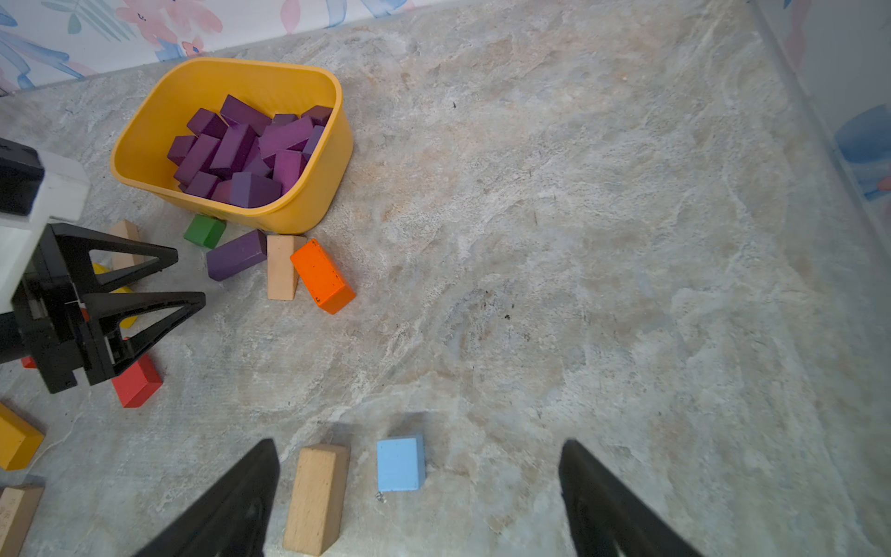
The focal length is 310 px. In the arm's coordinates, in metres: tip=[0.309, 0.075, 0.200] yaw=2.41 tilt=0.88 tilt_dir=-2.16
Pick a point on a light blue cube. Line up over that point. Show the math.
Light blue cube: pixel (401, 463)
Going straight down, the gripper lands at: (464, 434)
Offset right in the image ≈ -0.047 m
Offset up in the image ≈ -0.018 m
Image right, in the arm's axes = (cos(yaw), sin(yaw)) = (cos(2.41), sin(2.41)) = (-0.744, 0.668)
Image up, in the arm's axes = (-sin(yaw), cos(yaw)) = (-0.668, -0.744)
Move = offset right × image right + offset up × image up = -0.047 × (-0.744, 0.668) + (-0.018) × (-0.668, -0.744) = (0.047, -0.018) m
Goal = tip + move = (0.309, 0.075) + (0.047, -0.018) = (0.356, 0.057) m
Length of the move = √(0.047² + (-0.018)²) = 0.050 m
Lined up before moving (within 0.02 m)? 0.050 ≥ 0.02, so no
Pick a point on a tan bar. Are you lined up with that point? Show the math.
Tan bar: pixel (316, 496)
Going straight down, the gripper lands at: (464, 434)
Offset right in the image ≈ -0.113 m
Offset up in the image ≈ -0.041 m
Image right, in the arm's axes = (cos(yaw), sin(yaw)) = (cos(2.41), sin(2.41)) = (-0.744, 0.668)
Image up, in the arm's axes = (-sin(yaw), cos(yaw)) = (-0.668, -0.744)
Move = offset right × image right + offset up × image up = -0.113 × (-0.744, 0.668) + (-0.041) × (-0.668, -0.744) = (0.111, -0.045) m
Goal = tip + move = (0.309, 0.075) + (0.111, -0.045) = (0.420, 0.030) m
Length of the move = √(0.111² + (-0.045)²) = 0.120 m
Lined up (within 0.02 m)? 0.120 ≥ 0.02, so no
